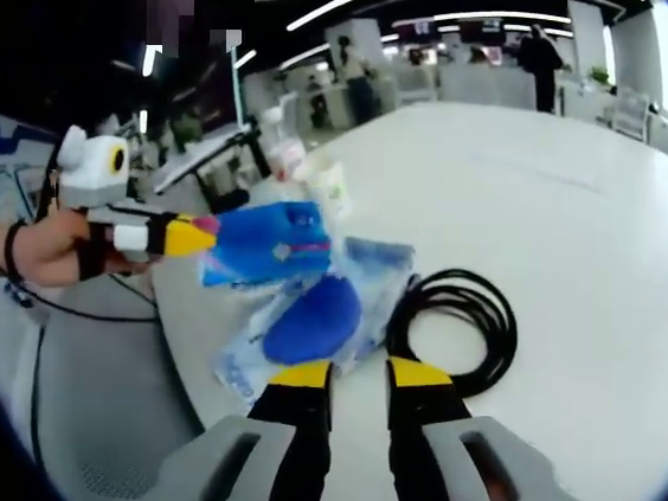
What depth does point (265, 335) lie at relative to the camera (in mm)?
228

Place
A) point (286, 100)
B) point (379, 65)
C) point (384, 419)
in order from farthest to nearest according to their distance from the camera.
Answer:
point (379, 65) → point (286, 100) → point (384, 419)

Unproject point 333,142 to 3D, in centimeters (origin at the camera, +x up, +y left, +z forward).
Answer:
(32.3, 0.5, 70.5)

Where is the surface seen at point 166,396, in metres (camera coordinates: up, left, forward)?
(-0.165, 0.195, 0.203)

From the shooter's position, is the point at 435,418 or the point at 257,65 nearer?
the point at 435,418

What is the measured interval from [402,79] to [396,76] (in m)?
0.089

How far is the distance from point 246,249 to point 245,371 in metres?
0.109

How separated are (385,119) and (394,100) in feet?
7.449

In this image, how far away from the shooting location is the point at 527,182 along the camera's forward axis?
0.974ft

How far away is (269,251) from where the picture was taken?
7.71 inches

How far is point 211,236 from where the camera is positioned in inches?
7.54

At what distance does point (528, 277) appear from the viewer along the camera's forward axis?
18.9cm

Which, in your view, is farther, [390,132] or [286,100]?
[286,100]

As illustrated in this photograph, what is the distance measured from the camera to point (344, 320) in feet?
0.698

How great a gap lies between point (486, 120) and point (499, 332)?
0.703 meters

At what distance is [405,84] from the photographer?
236.4cm

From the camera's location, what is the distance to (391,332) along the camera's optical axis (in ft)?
0.606

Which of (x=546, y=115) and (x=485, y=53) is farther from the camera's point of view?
(x=485, y=53)

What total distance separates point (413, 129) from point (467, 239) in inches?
19.63

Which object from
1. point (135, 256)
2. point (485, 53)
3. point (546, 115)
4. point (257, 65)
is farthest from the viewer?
point (257, 65)

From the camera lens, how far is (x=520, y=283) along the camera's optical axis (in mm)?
189

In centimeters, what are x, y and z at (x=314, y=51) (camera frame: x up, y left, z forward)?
(345.1, 41.1, 335.4)

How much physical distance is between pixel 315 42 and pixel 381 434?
4863 mm
